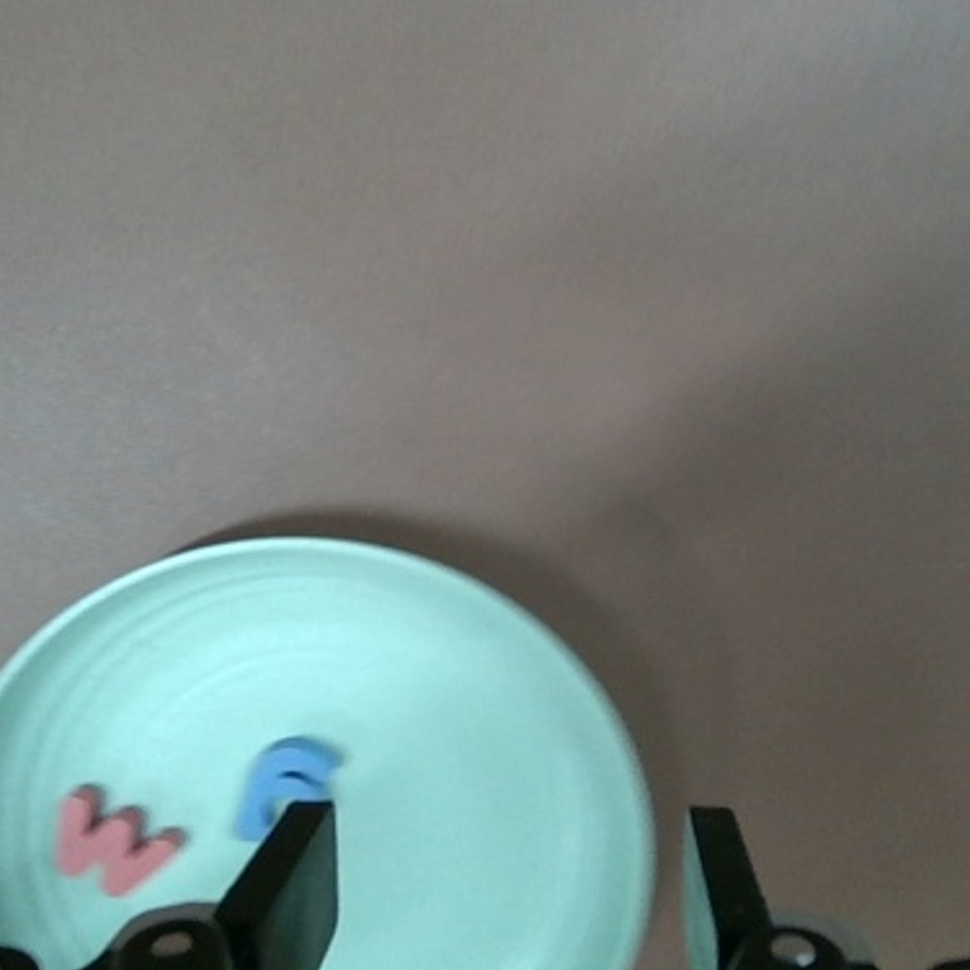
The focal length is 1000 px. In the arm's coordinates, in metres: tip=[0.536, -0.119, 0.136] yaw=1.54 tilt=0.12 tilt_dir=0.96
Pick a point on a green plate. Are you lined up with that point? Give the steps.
Green plate: at (437, 702)
Spot straight below the gripper: (493, 652)
Gap right in the image ≈ -0.016 m
Gap up in the image ≈ -0.018 m
Image right, in the arm's axes = (cos(yaw), sin(yaw)) = (cos(1.54), sin(1.54)) = (0.031, 1.000)
Image up, in the arm's axes = (-sin(yaw), cos(yaw)) = (-1.000, 0.031)
Move = gap right · image right + gap up · image up = -0.016 · (0.031, 1.000) + (-0.018) · (-1.000, 0.031) = (0.018, -0.017) m
Target = tip + move = (0.536, -0.119) + (0.018, -0.017) = (0.554, -0.136) m
Distance to move = √(0.018² + (-0.017)²) = 0.025 m
Lined up (within 0.02 m)? 0.025 ≥ 0.02, so no
